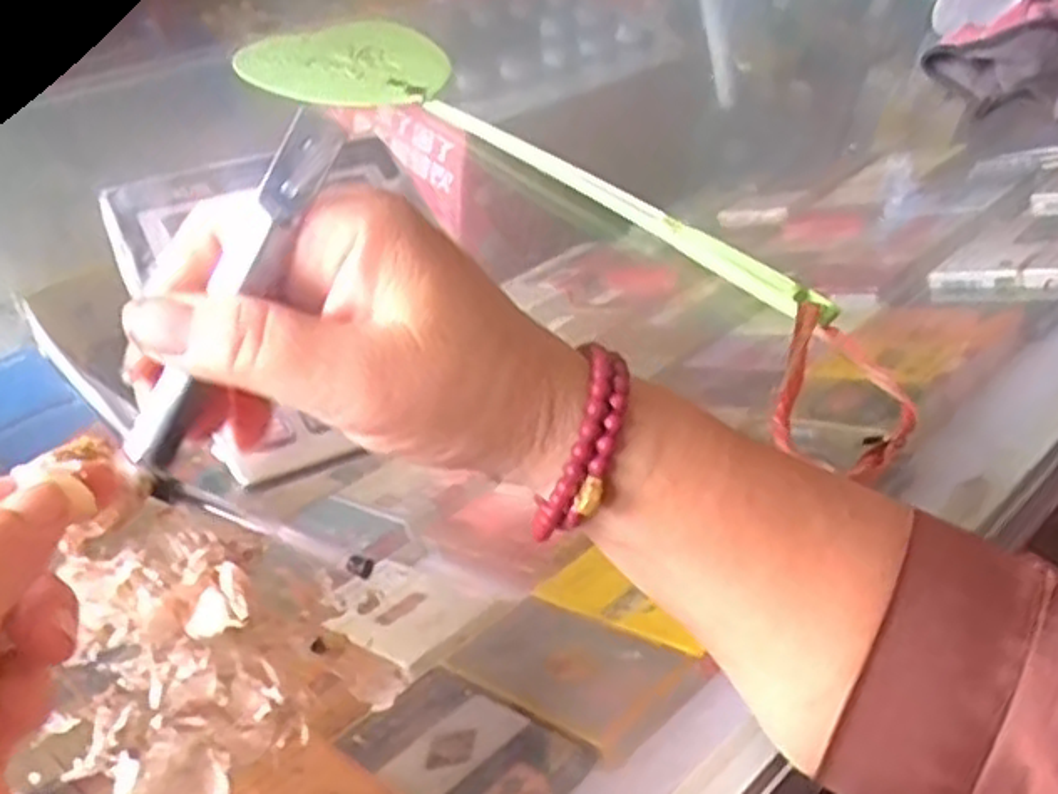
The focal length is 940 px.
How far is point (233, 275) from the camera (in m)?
0.244
